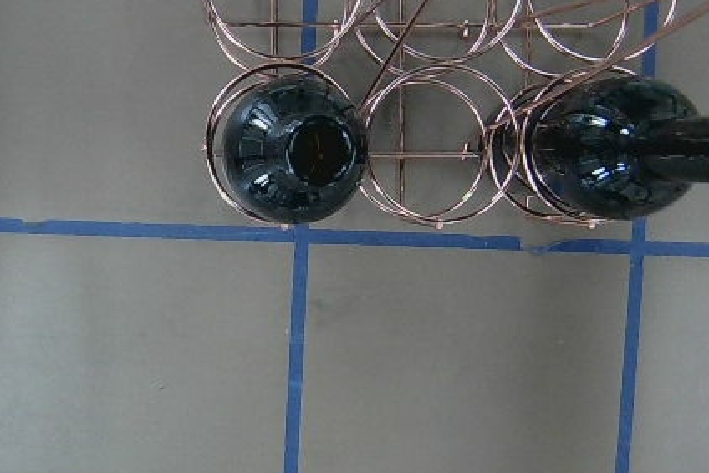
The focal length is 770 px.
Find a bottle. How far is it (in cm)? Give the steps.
Pixel: (621, 146)
Edges: (641, 78), (672, 201)
Size in pixels = √((672 − 641)² + (201 − 78)²) = 127 px
Real size ≈ 6.3 cm
Distance = focal length × real size / size in pixels = 770 × 6.3 / 127 = 38.2 cm
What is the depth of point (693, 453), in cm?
55.7
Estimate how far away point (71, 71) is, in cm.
51.8
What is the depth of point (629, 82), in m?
0.38
